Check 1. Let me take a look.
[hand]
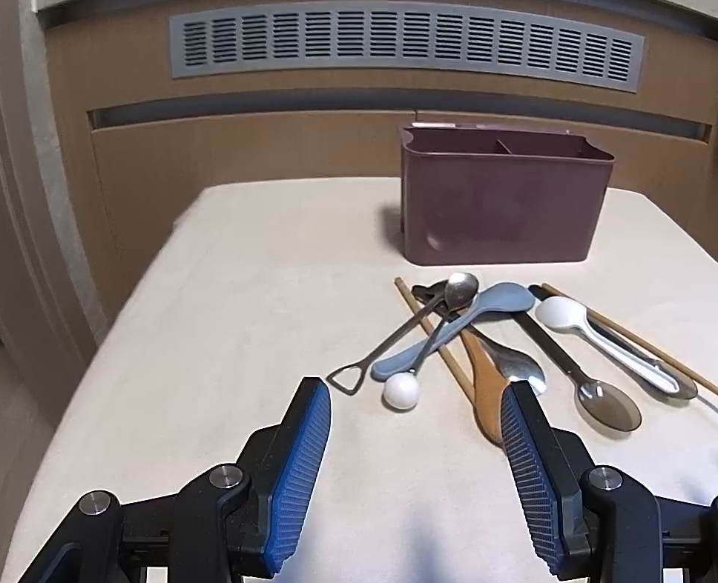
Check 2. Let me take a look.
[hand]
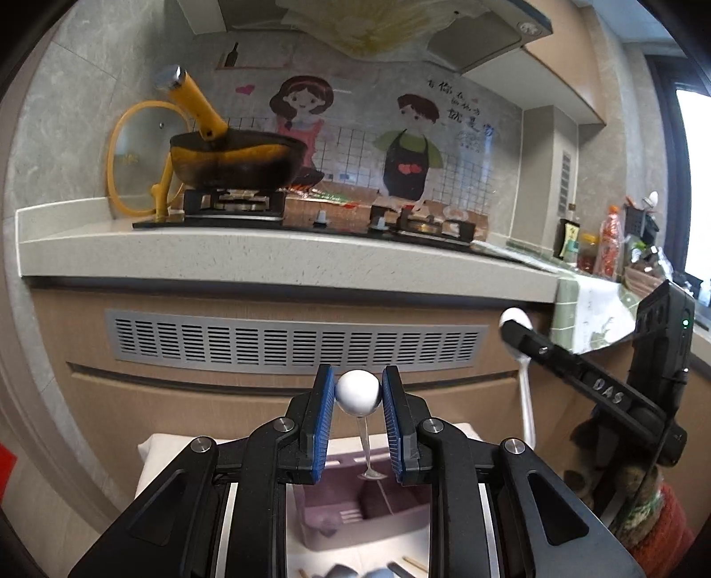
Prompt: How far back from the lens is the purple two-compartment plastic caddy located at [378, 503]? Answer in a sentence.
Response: Looking through the camera, the purple two-compartment plastic caddy located at [378, 503] is about 10 in away.

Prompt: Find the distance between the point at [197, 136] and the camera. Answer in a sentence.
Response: Along the camera's viewing axis, the point at [197, 136] is 13 in out.

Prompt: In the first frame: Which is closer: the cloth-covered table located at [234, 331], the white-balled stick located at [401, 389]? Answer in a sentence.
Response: Of the cloth-covered table located at [234, 331] and the white-balled stick located at [401, 389], nearest the camera position is the white-balled stick.

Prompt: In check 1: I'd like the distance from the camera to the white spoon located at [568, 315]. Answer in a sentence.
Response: The z-distance from the camera to the white spoon located at [568, 315] is 12 in.

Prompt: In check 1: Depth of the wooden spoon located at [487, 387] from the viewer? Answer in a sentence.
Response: The wooden spoon located at [487, 387] appears at a camera distance of 10 in.

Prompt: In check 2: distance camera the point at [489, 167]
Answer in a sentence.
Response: The camera depth at the point at [489, 167] is 36 in.

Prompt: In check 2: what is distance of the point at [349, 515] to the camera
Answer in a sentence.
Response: Along the camera's viewing axis, the point at [349, 515] is 11 in out.

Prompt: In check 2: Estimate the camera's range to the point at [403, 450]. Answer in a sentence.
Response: Measured from the camera, the point at [403, 450] is 3 in away.

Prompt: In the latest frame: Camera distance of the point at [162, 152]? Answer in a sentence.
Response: The depth of the point at [162, 152] is 20 in.

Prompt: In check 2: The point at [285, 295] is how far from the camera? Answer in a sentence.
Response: The depth of the point at [285, 295] is 13 in.

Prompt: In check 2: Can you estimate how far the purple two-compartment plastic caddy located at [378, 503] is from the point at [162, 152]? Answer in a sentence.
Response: The segment joining the point at [162, 152] and the purple two-compartment plastic caddy located at [378, 503] has a length of 34 in.

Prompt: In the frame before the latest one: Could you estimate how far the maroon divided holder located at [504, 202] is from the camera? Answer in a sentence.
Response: The maroon divided holder located at [504, 202] is at a depth of 14 in.

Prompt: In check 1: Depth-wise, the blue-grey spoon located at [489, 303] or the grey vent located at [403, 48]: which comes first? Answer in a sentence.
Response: Of the grey vent located at [403, 48] and the blue-grey spoon located at [489, 303], the one nearer the lens is the blue-grey spoon.

